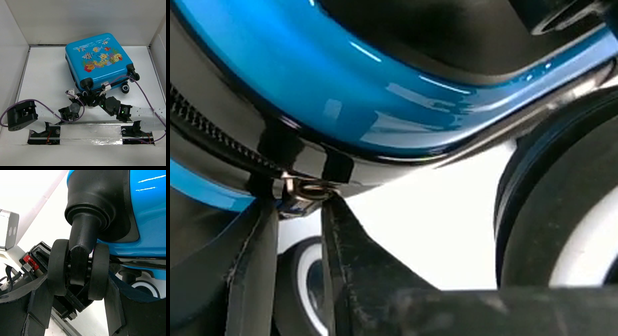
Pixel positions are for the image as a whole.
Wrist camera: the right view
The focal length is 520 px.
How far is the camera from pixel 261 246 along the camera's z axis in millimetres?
119

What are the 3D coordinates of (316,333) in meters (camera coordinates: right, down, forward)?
(-0.030, 0.064, 0.201)

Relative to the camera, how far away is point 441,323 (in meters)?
0.03

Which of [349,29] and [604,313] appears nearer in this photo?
[604,313]

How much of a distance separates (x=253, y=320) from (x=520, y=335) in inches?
3.39

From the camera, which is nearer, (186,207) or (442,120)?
(442,120)

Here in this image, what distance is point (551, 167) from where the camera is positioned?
8.0cm

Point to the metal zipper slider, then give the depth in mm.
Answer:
(303,186), 129 mm

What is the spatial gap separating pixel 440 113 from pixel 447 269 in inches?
9.10

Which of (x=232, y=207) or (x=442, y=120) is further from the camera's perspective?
(x=232, y=207)

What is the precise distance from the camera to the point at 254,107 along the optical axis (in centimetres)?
10.3

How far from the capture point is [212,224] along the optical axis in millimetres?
161

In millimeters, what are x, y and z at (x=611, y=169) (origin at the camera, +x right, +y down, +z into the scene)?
(28, 0, 73)

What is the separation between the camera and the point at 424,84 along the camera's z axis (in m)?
0.10

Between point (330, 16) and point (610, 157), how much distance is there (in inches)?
1.93

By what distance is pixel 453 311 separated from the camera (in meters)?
0.03

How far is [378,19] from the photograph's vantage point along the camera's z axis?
0.291 feet

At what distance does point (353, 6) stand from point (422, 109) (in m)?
0.03
